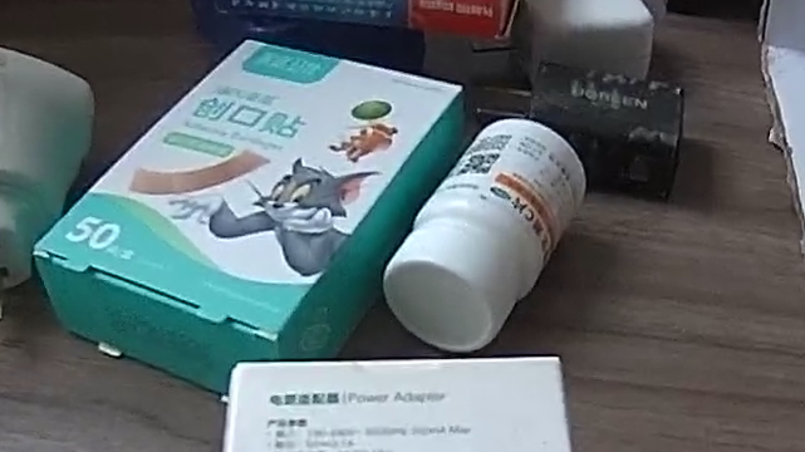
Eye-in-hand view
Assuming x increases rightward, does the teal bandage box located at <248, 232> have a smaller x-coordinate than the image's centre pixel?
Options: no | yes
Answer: yes
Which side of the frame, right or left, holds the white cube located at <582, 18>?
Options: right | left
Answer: right
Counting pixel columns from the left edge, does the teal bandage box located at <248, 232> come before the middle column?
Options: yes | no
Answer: yes
